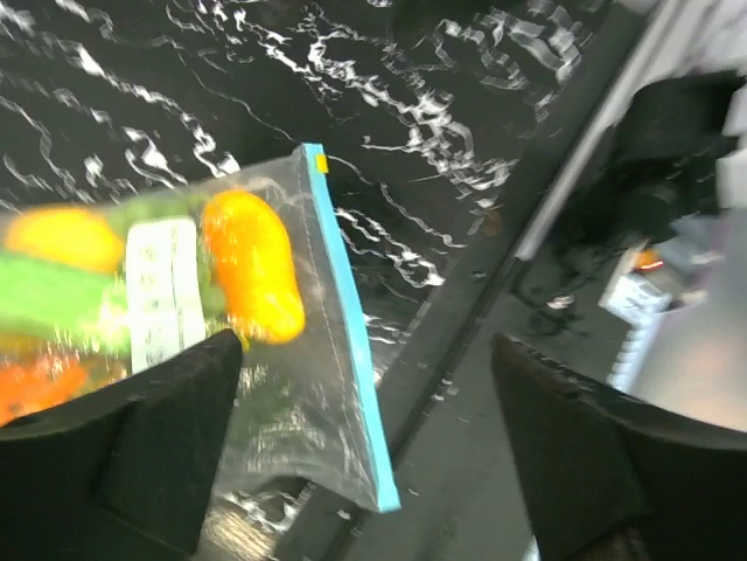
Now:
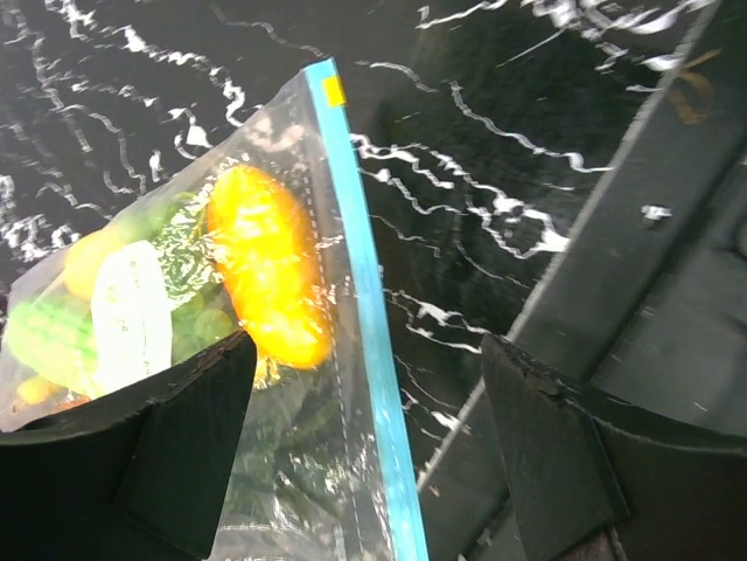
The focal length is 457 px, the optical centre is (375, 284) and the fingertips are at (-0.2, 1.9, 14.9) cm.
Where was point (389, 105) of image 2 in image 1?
[339, 184]
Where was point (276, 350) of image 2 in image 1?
[270, 322]
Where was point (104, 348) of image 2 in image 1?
[134, 298]
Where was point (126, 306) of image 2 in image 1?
[161, 265]
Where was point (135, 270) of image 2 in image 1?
[175, 238]
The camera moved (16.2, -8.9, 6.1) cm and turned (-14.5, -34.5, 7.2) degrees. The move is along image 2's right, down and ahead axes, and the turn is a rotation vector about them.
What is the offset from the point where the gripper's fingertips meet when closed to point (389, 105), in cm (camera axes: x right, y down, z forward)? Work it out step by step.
In image 1: (339, 184)
Lens distortion: small
Without the rotation = (339, 184) rotated by (14.5, 34.5, -7.2) degrees = (626, 9)
Parallax in x = 626 - 389 = 237 px
Pixels from centre = 626 - 375 = 251 px
Depth = (focal length * move right - pixels from centre * move ahead) / parallax = (457 * 16.2 - 251 * 6.1) / 237 = (7403.4 - 1531.1) / 237 = 5872.3 / 237 = 24.8 cm
Right of the camera = (x - centre x) * depth / focal length = (389 - 375) * 24.8 / 457 = 0.8 cm
Down from the camera = (y - centre y) * depth / focal length = (105 - 284) * 24.8 / 457 = -9.7 cm
Offset = (right, down, depth) - fingertips = (0.8, -9.7, 24.8) - (-0.2, 1.9, 14.9) = (1.0, -11.6, 9.9) cm
Is that point where the fingertips would close? no
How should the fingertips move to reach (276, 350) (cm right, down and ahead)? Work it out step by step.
In image 1: (270, 322)
Lens distortion: small
Without the rotation = (270, 322) rotated by (14.5, 34.5, -7.2) degrees = (555, 196)
Parallax in x = 555 - 276 = 279 px
Pixels from centre = 555 - 375 = 180 px
Depth = (focal length * move right - pixels from centre * move ahead) / parallax = (457 * 16.2 - 180 * 6.1) / 279 = (7403.4 - 1098) / 279 = 6305.4 / 279 = 22.6 cm
Right of the camera = (x - centre x) * depth / focal length = (276 - 375) * 22.6 / 457 = -4.9 cm
Down from the camera = (y - centre y) * depth / focal length = (350 - 284) * 22.6 / 457 = 3.3 cm
Offset = (right, down, depth) - fingertips = (-4.9, 3.3, 22.6) - (-0.2, 1.9, 14.9) = (-4.7, 1.4, 7.7) cm
Is that point where the fingertips would close? no
